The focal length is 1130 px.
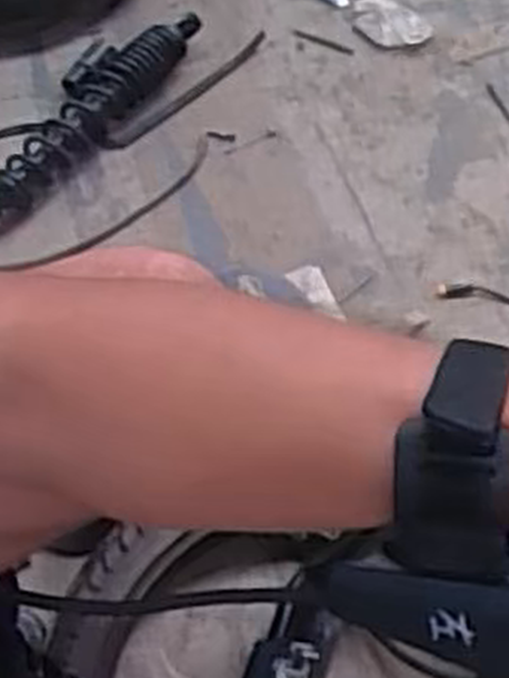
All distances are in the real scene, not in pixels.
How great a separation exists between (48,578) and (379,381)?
545 millimetres

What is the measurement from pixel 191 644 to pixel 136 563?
0.252ft

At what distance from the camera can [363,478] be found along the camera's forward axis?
356 mm

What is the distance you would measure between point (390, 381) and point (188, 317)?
0.222 feet

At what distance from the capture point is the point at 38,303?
0.369 m

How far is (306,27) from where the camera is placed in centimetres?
107.1

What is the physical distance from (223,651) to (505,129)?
1.737ft

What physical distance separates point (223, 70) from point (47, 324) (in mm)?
721

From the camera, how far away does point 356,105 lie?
3.421 feet

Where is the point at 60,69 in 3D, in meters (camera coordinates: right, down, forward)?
(-0.185, -0.256, 1.052)

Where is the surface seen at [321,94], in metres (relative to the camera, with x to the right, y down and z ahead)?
(0.064, -0.230, 1.050)

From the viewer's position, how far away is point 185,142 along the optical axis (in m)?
1.010

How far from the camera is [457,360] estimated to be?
35.8 centimetres

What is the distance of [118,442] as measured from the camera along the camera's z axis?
367mm

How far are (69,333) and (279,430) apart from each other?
7.4 cm

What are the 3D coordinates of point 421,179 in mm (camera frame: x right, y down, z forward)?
(151, -143, 1008)

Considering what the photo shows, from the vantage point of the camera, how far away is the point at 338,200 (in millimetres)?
995

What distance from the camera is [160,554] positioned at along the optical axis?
80.4 centimetres
